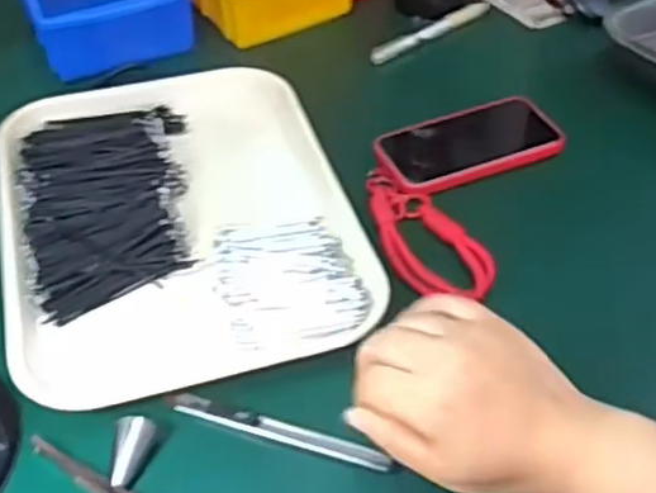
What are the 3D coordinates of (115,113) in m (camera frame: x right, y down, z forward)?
(-0.170, -0.106, 0.665)

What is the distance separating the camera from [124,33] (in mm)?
707

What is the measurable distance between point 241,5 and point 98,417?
40.1 centimetres

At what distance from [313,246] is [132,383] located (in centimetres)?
15.2

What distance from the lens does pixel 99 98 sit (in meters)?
0.66

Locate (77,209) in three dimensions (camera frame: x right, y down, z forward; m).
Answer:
(-0.171, -0.025, 0.563)

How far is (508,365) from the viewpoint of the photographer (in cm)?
37.8

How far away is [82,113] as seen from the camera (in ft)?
2.16

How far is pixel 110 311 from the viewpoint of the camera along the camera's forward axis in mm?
522

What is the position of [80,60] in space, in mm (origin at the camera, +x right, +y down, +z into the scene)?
(-210, -158, 706)

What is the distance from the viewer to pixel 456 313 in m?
0.41

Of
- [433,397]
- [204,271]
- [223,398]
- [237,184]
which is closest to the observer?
[433,397]

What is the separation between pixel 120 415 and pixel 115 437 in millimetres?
14

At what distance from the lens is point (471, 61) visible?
82.4 centimetres

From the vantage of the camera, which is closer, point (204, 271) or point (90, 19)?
point (204, 271)

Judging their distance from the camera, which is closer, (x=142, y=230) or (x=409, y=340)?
(x=409, y=340)

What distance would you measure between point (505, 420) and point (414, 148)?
1.805ft

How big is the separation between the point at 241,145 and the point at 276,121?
0.04m

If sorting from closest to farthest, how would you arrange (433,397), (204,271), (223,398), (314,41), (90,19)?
(433,397) < (223,398) < (204,271) < (90,19) < (314,41)

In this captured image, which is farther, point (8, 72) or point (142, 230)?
point (8, 72)

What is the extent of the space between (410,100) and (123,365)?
0.48 m

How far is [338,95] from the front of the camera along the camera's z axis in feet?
2.81

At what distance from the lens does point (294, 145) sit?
24.62 inches
